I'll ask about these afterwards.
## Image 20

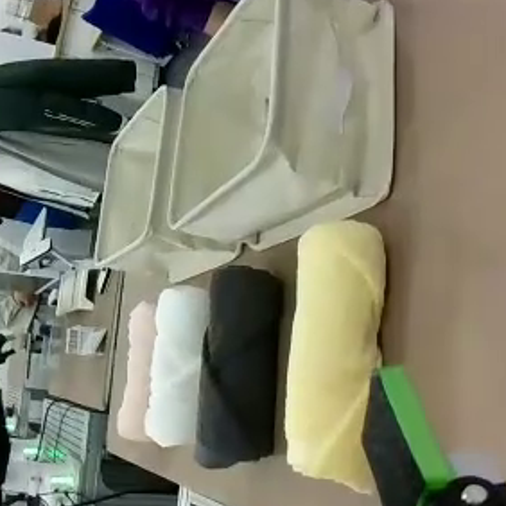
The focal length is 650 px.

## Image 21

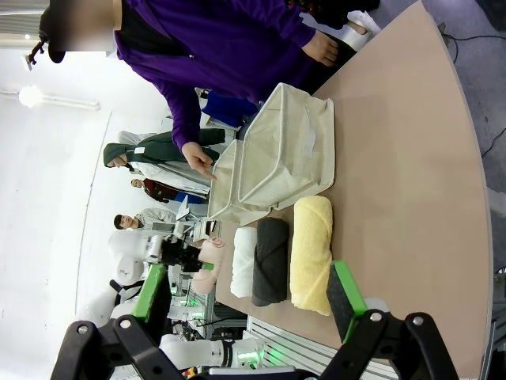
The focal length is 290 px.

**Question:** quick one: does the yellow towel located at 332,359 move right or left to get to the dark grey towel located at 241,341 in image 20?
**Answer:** Left.

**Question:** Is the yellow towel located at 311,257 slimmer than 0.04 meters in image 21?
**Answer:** Nope.

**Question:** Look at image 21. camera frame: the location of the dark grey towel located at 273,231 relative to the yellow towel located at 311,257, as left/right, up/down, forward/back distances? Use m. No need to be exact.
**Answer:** 0.06 meters to the left; 0.02 meters up; 0.19 meters forward.

